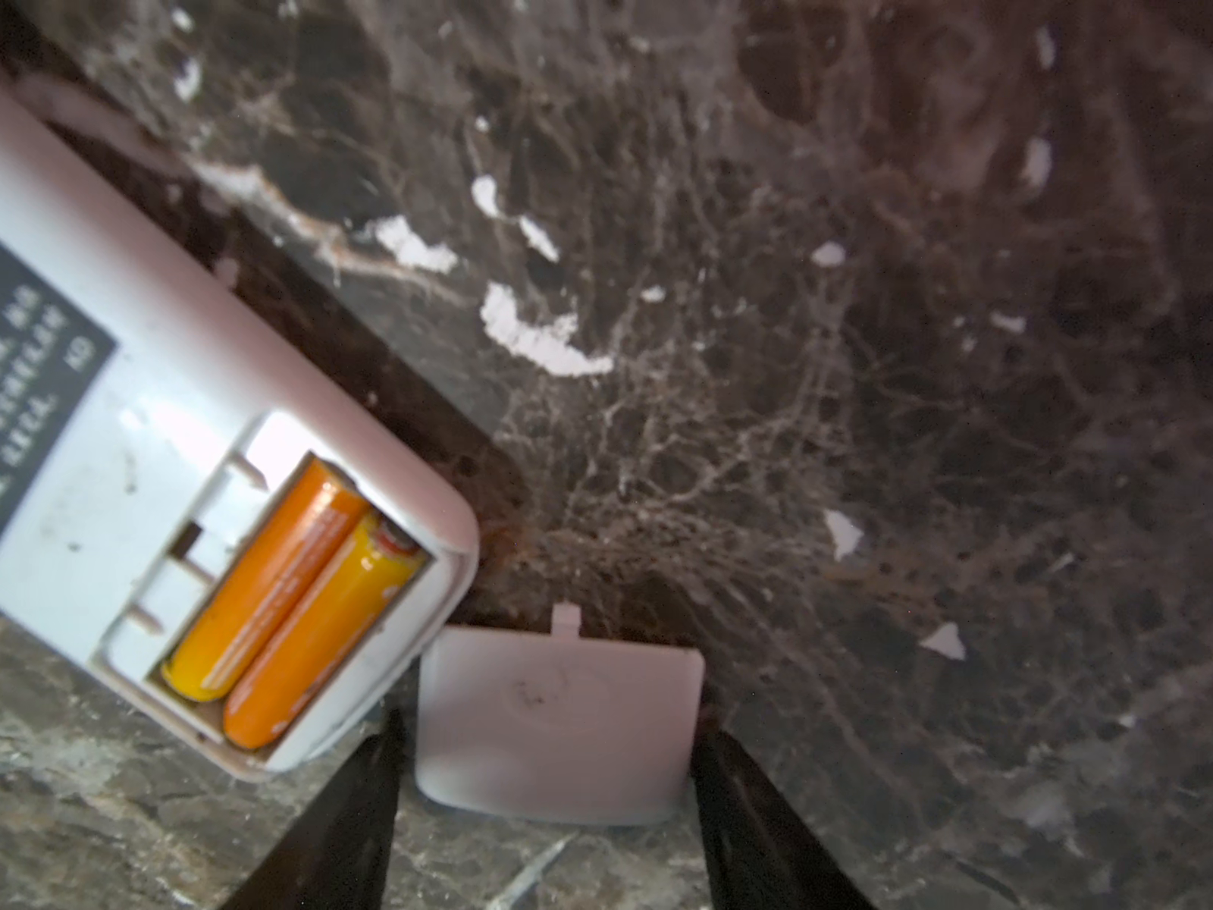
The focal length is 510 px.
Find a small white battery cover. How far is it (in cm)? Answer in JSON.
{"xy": [556, 722], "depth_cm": 8.7}
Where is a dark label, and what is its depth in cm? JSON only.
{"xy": [15, 358], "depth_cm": 6.1}
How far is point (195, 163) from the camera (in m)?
0.07
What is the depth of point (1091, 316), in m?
0.07
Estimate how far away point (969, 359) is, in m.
0.08
